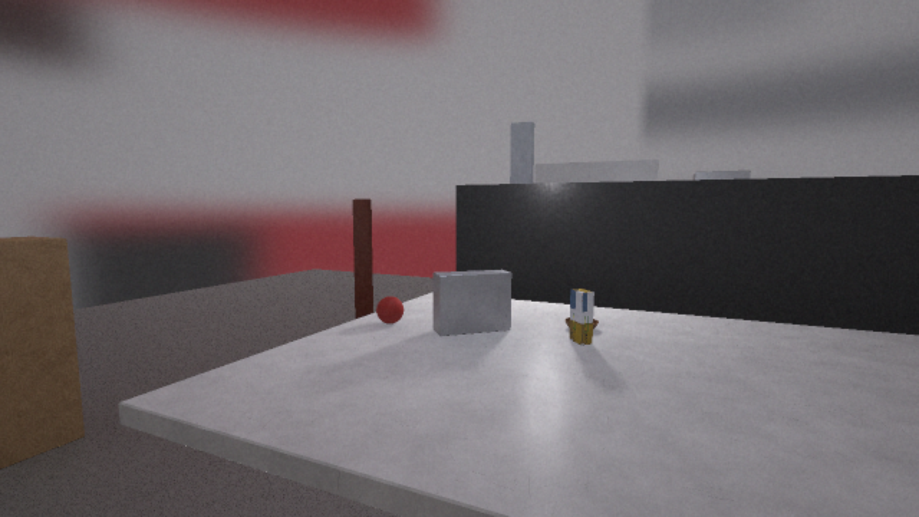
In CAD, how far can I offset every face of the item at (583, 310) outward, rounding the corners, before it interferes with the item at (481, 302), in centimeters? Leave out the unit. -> 11.8
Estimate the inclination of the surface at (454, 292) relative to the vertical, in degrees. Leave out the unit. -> 0
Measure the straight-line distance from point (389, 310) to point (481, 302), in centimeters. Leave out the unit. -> 18.9
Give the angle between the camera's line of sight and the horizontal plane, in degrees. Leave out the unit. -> 6
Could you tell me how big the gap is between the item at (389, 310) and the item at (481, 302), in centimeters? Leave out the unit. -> 7.7
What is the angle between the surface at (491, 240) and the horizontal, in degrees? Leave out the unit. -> 90
